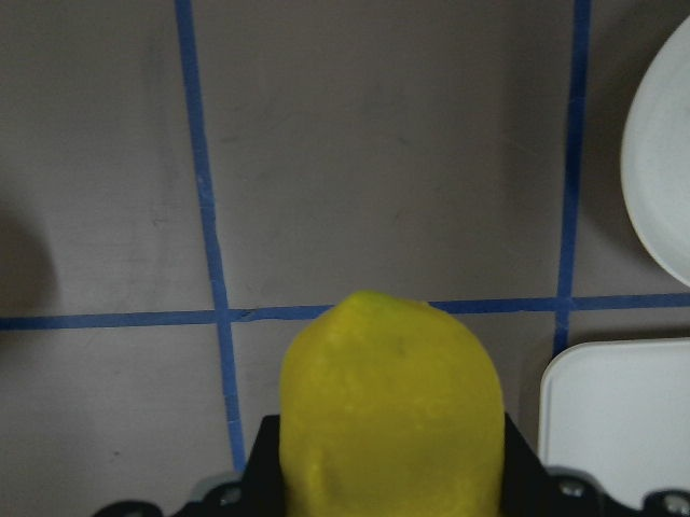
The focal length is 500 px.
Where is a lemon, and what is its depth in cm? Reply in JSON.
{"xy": [391, 403], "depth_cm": 13.6}
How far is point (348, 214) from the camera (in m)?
0.33
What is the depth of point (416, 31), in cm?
30.0
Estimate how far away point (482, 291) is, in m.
0.34
